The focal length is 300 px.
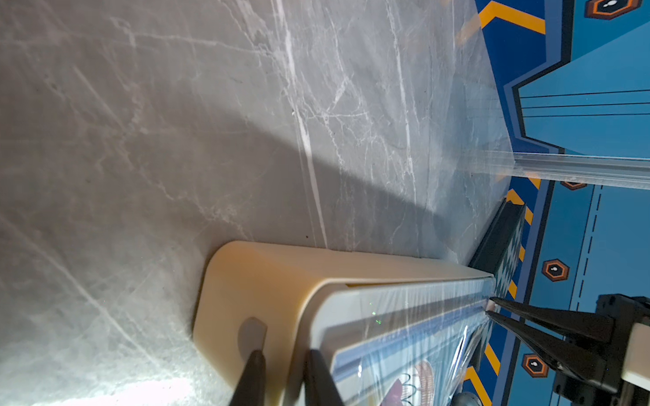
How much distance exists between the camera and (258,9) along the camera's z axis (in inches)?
5.05

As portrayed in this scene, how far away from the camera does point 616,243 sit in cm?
68.8

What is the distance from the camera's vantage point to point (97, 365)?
9.7 cm

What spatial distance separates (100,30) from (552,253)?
0.880 m

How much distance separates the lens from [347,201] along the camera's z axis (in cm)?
21.0

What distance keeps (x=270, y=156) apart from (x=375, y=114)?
4.20 inches

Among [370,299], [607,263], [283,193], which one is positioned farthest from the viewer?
[607,263]

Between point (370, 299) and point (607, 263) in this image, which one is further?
point (607, 263)

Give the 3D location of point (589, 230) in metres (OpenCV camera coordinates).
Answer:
(0.557, 0.055, 0.714)

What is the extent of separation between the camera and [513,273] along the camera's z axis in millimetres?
758

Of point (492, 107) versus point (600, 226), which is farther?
point (600, 226)

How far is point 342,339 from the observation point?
0.111 m

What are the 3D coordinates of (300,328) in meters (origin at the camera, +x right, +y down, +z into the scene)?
(-0.009, 0.038, 0.095)

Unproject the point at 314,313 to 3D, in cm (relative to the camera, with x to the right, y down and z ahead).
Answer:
(-0.4, 3.4, 9.7)

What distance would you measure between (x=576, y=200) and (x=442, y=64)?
24.65 inches

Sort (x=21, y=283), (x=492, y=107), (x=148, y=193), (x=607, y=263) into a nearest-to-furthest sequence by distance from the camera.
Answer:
(x=21, y=283) → (x=148, y=193) → (x=492, y=107) → (x=607, y=263)

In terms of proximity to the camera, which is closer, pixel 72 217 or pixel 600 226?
pixel 72 217

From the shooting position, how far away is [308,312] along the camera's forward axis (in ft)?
0.320

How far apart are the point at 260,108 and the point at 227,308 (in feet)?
0.279

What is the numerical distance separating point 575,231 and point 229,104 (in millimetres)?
841

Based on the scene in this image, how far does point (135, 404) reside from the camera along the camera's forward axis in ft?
0.363

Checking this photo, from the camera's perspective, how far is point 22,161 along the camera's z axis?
0.073m

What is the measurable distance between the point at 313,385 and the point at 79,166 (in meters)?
0.093
